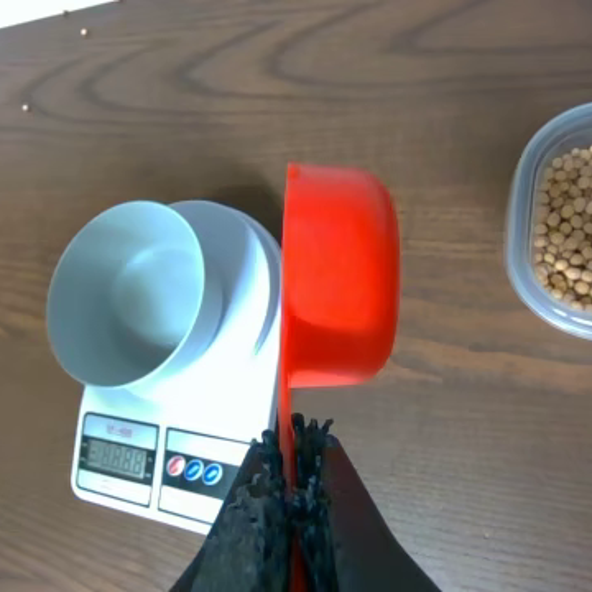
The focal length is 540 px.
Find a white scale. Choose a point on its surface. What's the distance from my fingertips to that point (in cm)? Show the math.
Where the fingertips would meet: at (278, 489), depth ~ 9.5 cm
White scale: at (165, 433), depth ~ 36.1 cm
Forward = object depth - fingertip depth = 36.1 - 9.5 = 26.6 cm
Right of the fingertips ~ -7.7 cm
Down from the fingertips ~ 6.0 cm
Distance = sqrt(forward**2 + right**2 + down**2) = sqrt(26.6**2 + (-7.7)**2 + 6.0**2) = 28.3 cm
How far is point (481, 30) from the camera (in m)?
0.372
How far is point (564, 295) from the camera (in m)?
0.250
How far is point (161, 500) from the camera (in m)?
0.355
